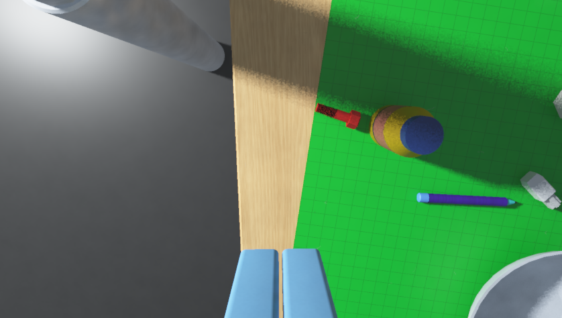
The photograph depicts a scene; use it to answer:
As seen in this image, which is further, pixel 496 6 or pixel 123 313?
pixel 123 313

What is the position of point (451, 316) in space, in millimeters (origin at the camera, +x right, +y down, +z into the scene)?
(189, 174, 416)

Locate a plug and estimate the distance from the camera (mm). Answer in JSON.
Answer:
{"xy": [540, 189], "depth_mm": 378}

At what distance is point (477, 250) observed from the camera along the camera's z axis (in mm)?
404

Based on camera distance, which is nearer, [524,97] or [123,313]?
[524,97]

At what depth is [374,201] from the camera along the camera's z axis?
1.294ft

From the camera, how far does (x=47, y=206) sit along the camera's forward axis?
1.170 metres

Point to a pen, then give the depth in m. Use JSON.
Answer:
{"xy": [464, 199], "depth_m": 0.385}

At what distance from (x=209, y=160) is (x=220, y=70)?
0.890 ft

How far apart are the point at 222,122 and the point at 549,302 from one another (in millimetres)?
900

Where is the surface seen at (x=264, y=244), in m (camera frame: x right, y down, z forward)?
(-0.018, 0.091, 0.402)

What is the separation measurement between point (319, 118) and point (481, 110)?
0.535ft

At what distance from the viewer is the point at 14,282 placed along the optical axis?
1.210 metres

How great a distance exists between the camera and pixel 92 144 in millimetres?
1140

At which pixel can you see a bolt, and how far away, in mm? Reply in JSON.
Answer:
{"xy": [340, 115], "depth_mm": 367}

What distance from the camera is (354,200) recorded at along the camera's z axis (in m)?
0.394

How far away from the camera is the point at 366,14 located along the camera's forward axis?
14.34 inches

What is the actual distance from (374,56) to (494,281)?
9.58 inches

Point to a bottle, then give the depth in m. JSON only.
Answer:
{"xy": [406, 130], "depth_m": 0.291}

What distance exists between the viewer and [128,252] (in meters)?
1.195

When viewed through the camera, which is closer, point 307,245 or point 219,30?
point 307,245
